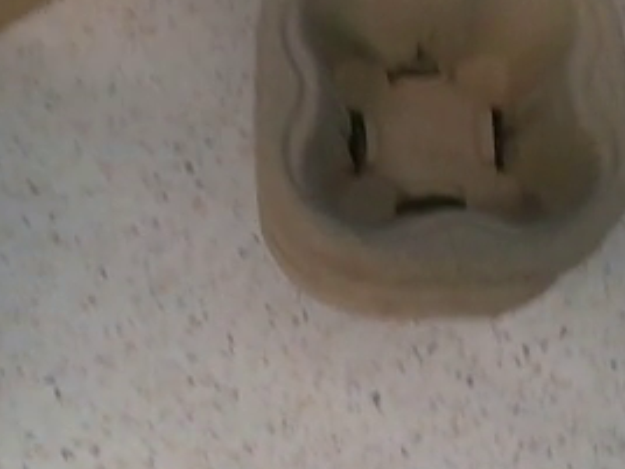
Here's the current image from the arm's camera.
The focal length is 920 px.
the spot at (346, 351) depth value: 34 cm.
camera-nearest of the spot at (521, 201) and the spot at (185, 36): The spot at (521, 201).
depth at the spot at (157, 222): 34 cm.
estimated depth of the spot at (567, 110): 26 cm.
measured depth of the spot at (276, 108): 25 cm.
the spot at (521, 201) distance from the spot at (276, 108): 8 cm.
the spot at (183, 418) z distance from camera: 33 cm.
